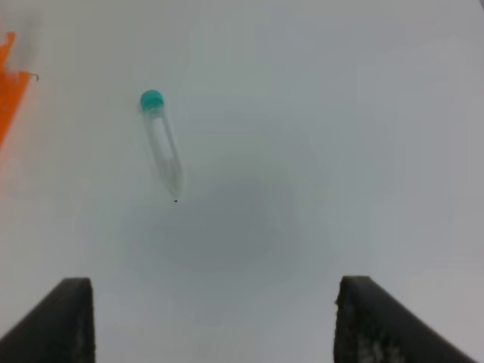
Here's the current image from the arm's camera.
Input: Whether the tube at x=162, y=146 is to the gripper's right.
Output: Nope.
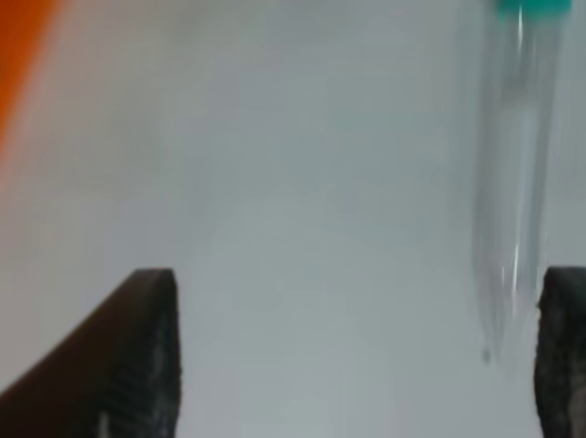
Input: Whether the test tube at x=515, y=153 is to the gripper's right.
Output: Yep.
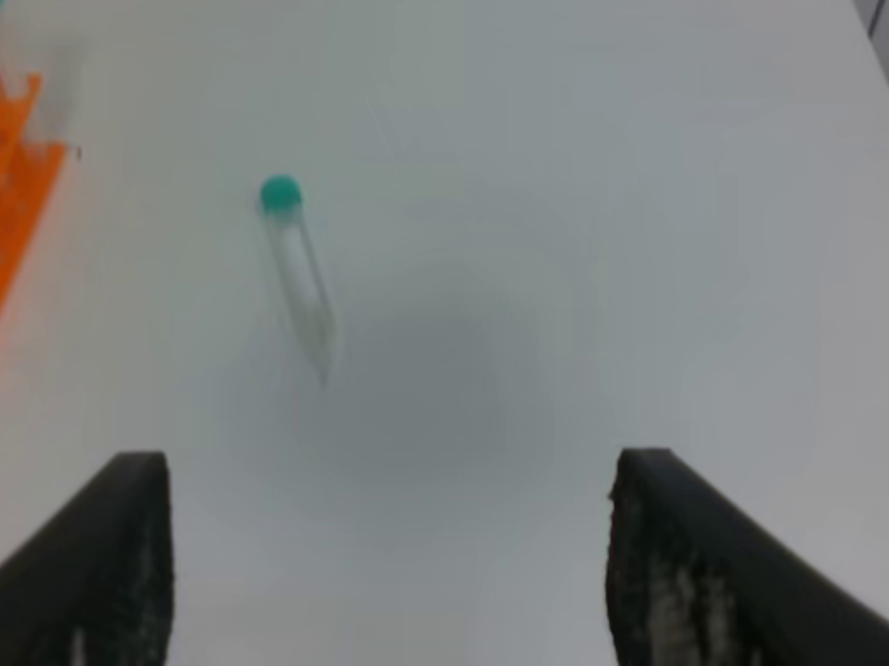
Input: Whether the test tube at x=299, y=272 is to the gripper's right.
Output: Nope.
